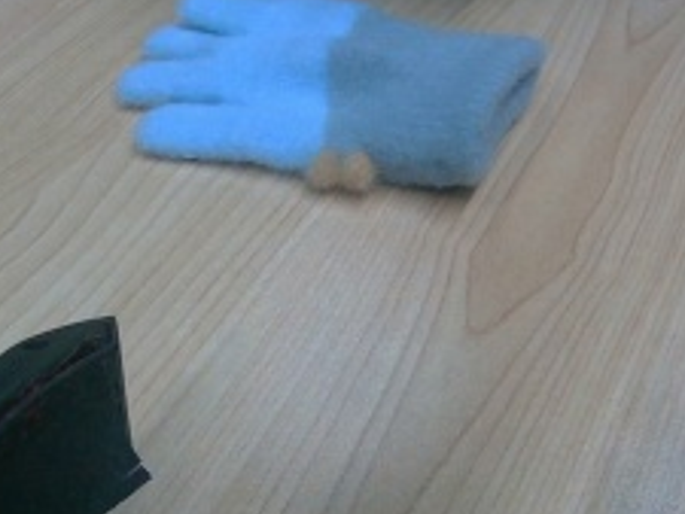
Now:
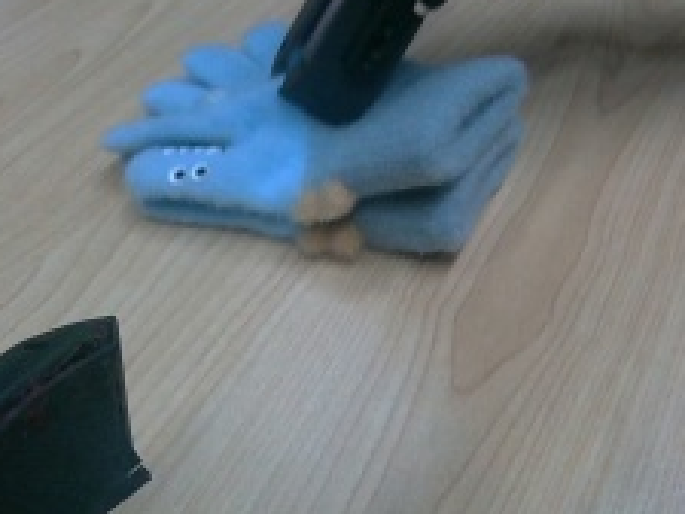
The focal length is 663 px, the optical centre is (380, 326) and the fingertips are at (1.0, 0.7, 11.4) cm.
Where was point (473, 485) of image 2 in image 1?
[489, 427]
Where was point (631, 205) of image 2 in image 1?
[660, 140]
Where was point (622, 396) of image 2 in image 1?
[648, 338]
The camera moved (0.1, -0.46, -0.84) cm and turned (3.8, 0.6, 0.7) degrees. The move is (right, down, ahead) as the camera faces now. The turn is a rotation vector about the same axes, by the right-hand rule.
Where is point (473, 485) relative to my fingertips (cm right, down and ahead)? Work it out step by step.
Same point in image 1: (489, 427)
Lens distortion: small
Without the rotation = (489, 427) rotated by (-3.8, -0.6, -0.7) degrees = (485, 471)
Shift in y = 471 - 485 = -14 px
Pixels from centre = 471 - 326 = 145 px
Depth = (focal length × move down - pixels from centre × move ahead) / shift = (663 × (-0.46) - 145 × (-0.84)) / (-14) = (-304.98 - (-121.8)) / (-14) = -183.18 / (-14) = 13.1 cm
Right of the camera = (x - centre x) × depth / focal length = (473 - 380) × 13.1 / 663 = 1.8 cm
Down from the camera = (y - centre y) × depth / focal length = (485 - 326) × 13.1 / 663 = 3.1 cm
Offset = (right, down, depth) - fingertips = (1.8, 3.1, 13.1) - (1.0, 0.7, 11.4) = (0.8, 2.4, 1.7) cm
Between the fingers? no
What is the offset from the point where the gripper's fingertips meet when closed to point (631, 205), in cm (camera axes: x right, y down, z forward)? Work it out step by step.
Same point in image 1: (660, 140)
Lens distortion: small
Without the rotation = (660, 140) rotated by (-3.8, -0.6, -0.7) degrees = (645, 184)
Shift in y = 184 - 205 = -21 px
Pixels from centre = 184 - 326 = -142 px
Depth = (focal length × move down - pixels from centre × move ahead) / shift = (663 × (-0.46) - (-142) × (-0.84)) / (-21) = (-304.98 - 119.28) / (-21) = -424.26 / (-21) = 20.2 cm
Right of the camera = (x - centre x) × depth / focal length = (631 - 380) × 20.2 / 663 = 7.6 cm
Down from the camera = (y - centre y) × depth / focal length = (205 - 326) × 20.2 / 663 = -3.7 cm
Offset = (right, down, depth) - fingertips = (7.6, -3.7, 20.2) - (1.0, 0.7, 11.4) = (6.6, -4.4, 8.8) cm
Between the fingers? no
